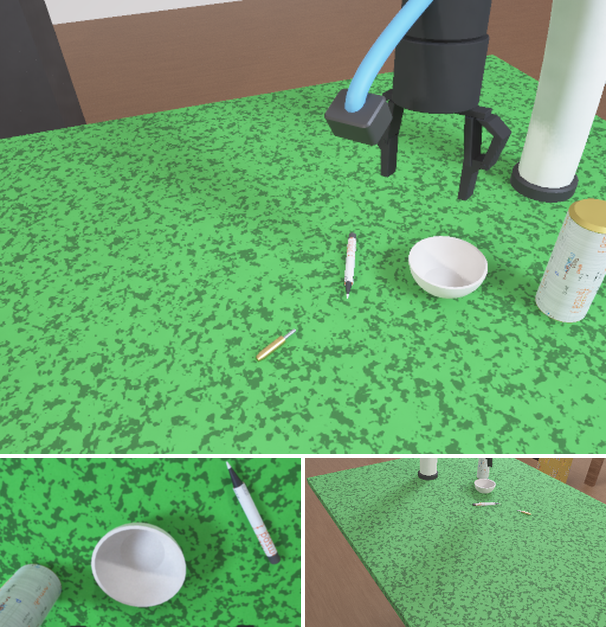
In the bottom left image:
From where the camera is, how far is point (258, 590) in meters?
0.30

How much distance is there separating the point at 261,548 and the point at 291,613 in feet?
0.30

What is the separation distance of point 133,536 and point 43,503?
9.4cm

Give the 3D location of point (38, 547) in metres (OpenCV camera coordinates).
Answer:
(-0.120, 0.005, 0.303)

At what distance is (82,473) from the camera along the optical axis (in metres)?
0.26

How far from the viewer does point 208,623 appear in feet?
1.07

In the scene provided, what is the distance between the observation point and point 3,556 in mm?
313

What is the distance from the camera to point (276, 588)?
29.7 centimetres

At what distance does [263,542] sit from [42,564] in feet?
0.77

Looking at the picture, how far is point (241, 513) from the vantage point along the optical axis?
0.867ft

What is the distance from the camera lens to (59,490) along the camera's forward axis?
0.27m

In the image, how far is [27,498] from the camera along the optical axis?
27.9 cm

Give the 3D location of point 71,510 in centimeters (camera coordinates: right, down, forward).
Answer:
(-7.8, -3.2, 28.0)

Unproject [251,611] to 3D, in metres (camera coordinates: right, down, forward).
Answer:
(0.114, 0.078, 0.313)

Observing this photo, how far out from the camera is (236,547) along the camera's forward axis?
280 millimetres
